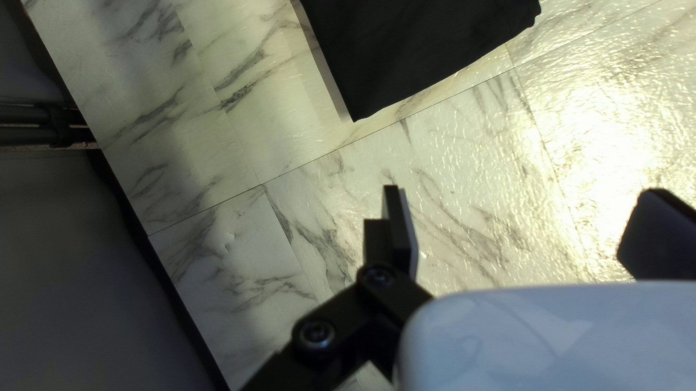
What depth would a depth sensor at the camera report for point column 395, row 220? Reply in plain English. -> 0.125 meters or so.
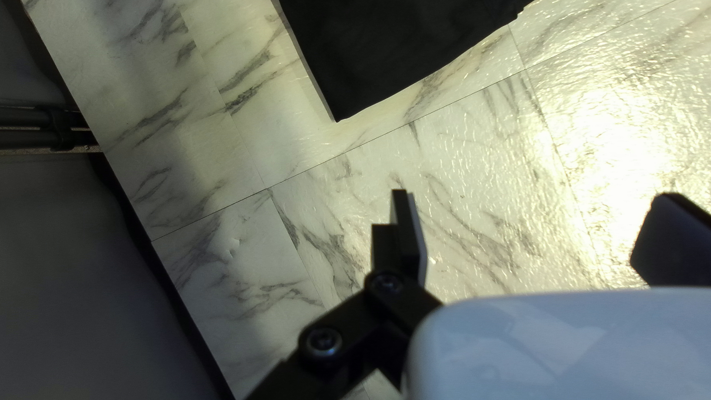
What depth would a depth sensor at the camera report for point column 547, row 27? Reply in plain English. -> 0.414 meters or so.
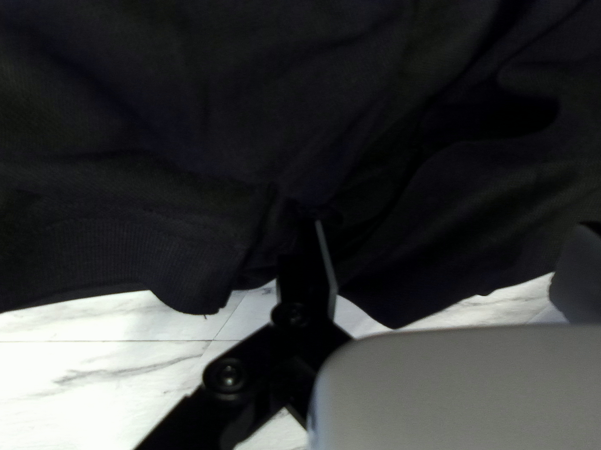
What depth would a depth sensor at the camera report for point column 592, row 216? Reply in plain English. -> 0.163 meters or so.
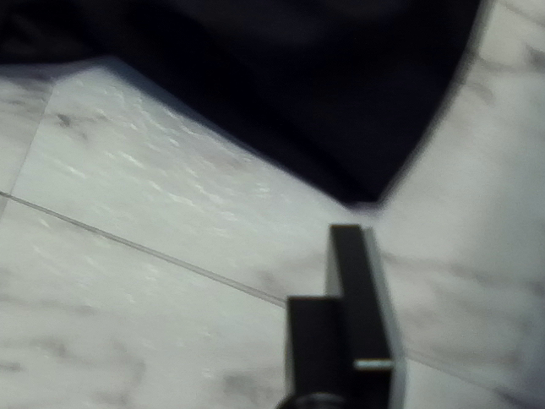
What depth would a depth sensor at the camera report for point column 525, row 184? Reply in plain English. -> 0.517 meters or so.
